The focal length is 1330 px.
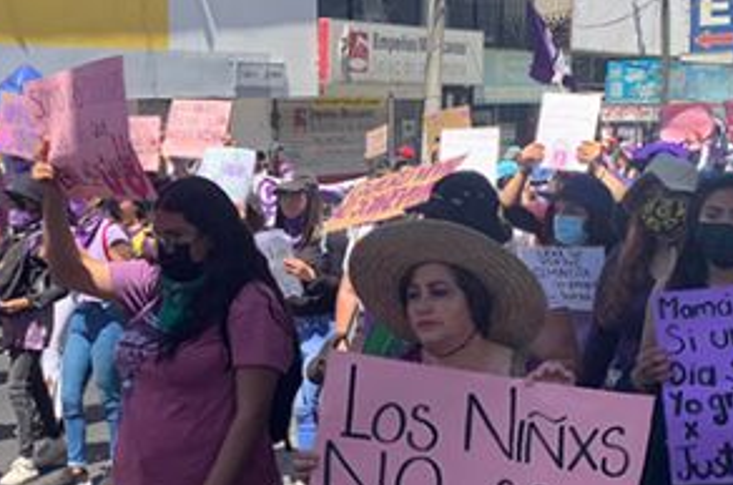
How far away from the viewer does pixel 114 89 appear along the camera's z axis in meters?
3.91

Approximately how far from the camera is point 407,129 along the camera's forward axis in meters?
31.6

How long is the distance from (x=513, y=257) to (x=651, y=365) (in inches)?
33.4

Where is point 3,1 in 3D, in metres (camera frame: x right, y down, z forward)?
(-5.69, -3.79, 20.66)

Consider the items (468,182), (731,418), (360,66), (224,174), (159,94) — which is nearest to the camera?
(731,418)

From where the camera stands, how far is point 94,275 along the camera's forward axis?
3700 millimetres

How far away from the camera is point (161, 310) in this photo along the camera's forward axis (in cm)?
333

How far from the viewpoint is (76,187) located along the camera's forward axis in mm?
3806

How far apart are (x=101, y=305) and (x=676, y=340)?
382 centimetres

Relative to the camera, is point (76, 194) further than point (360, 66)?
No

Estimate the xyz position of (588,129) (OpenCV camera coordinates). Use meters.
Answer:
(1.97, -1.00, 12.29)

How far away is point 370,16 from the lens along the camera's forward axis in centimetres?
3021

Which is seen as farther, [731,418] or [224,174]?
[224,174]

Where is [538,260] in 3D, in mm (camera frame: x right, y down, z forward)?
(634, 69, 5048)

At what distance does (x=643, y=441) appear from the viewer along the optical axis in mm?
2882

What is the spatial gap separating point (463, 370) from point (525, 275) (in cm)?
27

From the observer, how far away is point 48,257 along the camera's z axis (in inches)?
144

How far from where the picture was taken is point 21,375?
732 centimetres

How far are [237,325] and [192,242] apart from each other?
0.78 feet

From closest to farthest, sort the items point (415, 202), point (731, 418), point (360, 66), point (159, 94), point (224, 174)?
point (731, 418), point (415, 202), point (224, 174), point (159, 94), point (360, 66)

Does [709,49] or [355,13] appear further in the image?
[709,49]

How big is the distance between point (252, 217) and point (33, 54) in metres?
15.0

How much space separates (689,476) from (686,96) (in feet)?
134
